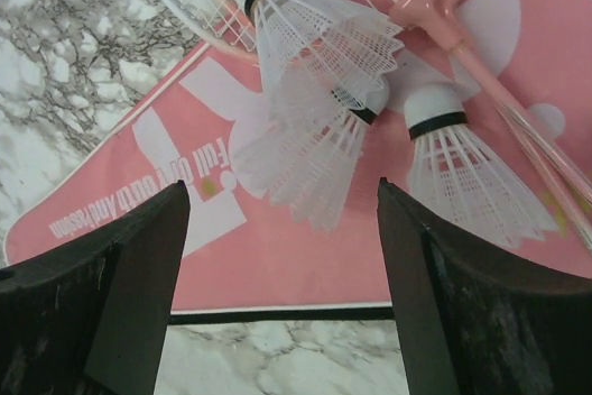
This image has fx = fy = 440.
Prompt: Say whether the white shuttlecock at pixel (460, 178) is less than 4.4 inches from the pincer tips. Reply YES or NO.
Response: YES

